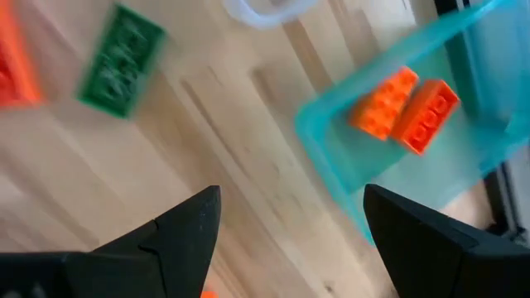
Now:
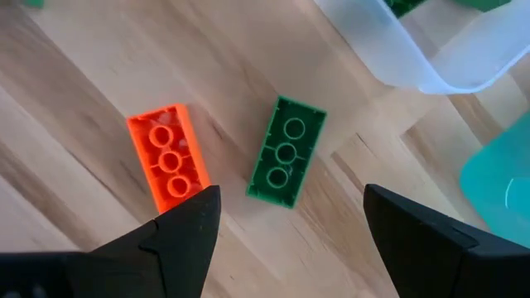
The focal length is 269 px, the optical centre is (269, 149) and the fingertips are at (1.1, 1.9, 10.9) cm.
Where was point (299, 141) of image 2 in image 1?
[141, 57]
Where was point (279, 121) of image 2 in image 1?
[118, 32]
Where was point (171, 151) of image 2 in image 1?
out of view
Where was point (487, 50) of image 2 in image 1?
out of view
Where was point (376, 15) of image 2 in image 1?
out of view
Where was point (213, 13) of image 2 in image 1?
out of view
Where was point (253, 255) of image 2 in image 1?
[90, 167]
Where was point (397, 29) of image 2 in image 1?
out of view
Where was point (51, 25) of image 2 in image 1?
out of view
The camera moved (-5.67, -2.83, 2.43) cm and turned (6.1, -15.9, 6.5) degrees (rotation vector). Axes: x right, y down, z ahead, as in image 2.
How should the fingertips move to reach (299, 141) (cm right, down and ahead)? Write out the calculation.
In image 1: (141, 57)
Lens distortion: small
With the camera's turn undone = (141, 57) rotated by (-6.1, 15.9, -6.5) degrees = (219, 104)
Shift in x = 219 - 299 = -80 px
Pixels from centre = 219 - 269 = -50 px
Depth = (focal length × move right - pixels from centre × move ahead) / shift = (269 × (-5.67) - (-50) × 2.43) / (-80) = (-1525.23 - (-121.5)) / (-80) = -1403.73 / (-80) = 17.5 cm
Right of the camera = (x - centre x) × depth / focal length = (299 - 269) × 17.5 / 269 = 2.0 cm
Down from the camera = (y - centre y) × depth / focal length = (141 - 149) × 17.5 / 269 = -0.5 cm
From the fingertips = (right, down, depth) - fingertips = (2.0, -0.5, 17.5) - (1.1, 1.9, 10.9) = (0.9, -2.4, 6.6) cm
Would the fingertips close on that exact spot? no
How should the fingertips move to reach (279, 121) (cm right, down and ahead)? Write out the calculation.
In image 1: (118, 32)
Lens distortion: small
With the camera's turn undone = (118, 32) rotated by (-6.1, 15.9, -6.5) degrees = (199, 86)
Shift in x = 199 - 279 = -80 px
Pixels from centre = 199 - 269 = -70 px
Depth = (focal length × move right - pixels from centre × move ahead) / shift = (269 × (-5.67) - (-70) × 2.43) / (-80) = (-1525.23 - (-170.1)) / (-80) = -1355.13 / (-80) = 16.9 cm
Right of the camera = (x - centre x) × depth / focal length = (279 - 269) × 16.9 / 269 = 0.6 cm
Down from the camera = (y - centre y) × depth / focal length = (121 - 149) × 16.9 / 269 = -1.8 cm
From the fingertips = (right, down, depth) - fingertips = (0.6, -1.8, 16.9) - (1.1, 1.9, 10.9) = (-0.5, -3.7, 6.0) cm
Would the fingertips close on that exact spot? no
